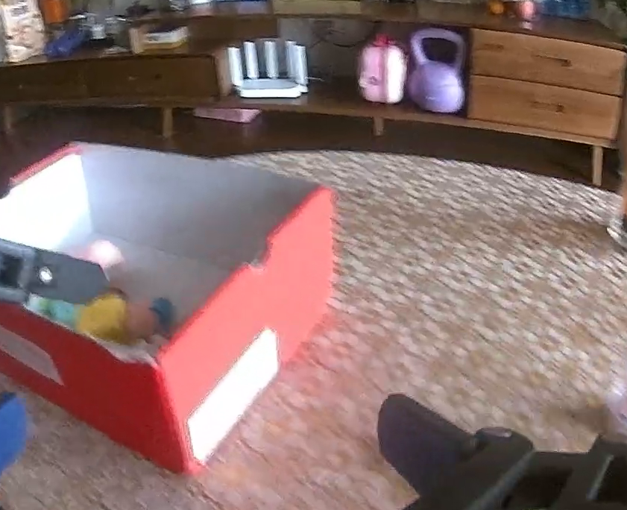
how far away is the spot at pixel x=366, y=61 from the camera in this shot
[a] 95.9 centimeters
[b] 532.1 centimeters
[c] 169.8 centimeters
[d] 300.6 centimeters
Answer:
[c] 169.8 centimeters
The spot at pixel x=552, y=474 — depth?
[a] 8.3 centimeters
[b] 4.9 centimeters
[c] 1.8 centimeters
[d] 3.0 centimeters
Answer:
[a] 8.3 centimeters
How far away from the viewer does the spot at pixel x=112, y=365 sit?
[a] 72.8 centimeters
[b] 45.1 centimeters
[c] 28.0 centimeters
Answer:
[c] 28.0 centimeters
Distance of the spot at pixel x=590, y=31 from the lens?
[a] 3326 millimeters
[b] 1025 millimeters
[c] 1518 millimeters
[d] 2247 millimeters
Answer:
[c] 1518 millimeters
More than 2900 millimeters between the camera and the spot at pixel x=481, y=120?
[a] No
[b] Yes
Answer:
[a] No
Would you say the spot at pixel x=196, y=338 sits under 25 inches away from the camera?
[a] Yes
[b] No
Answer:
[a] Yes
